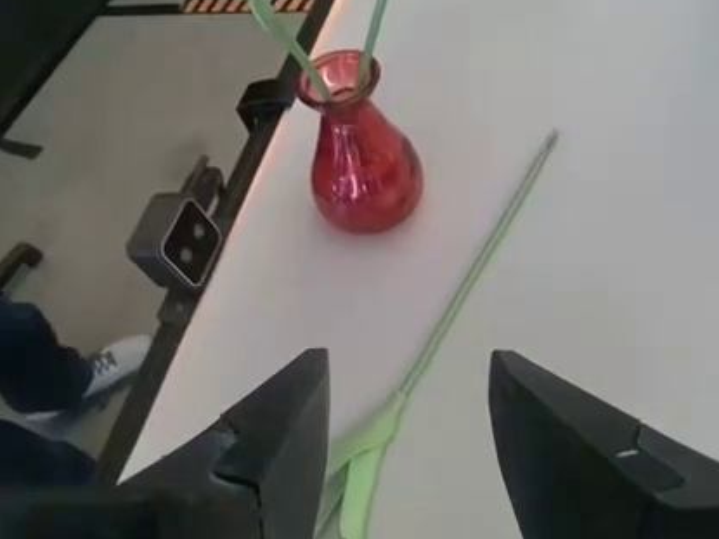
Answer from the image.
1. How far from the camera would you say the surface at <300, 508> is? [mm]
77 millimeters, roughly.
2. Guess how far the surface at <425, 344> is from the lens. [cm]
Estimated at 30.7 centimeters.
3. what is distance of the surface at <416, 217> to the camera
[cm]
Somewhere near 35.2 centimeters.
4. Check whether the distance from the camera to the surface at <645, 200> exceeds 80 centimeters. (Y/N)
N
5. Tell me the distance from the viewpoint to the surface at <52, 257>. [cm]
The surface at <52, 257> sits about 156.3 centimeters away.
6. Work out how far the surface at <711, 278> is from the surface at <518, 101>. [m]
roughly 0.168 meters
